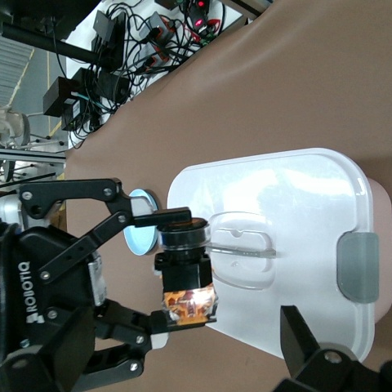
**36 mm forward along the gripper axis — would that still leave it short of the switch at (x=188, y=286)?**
yep

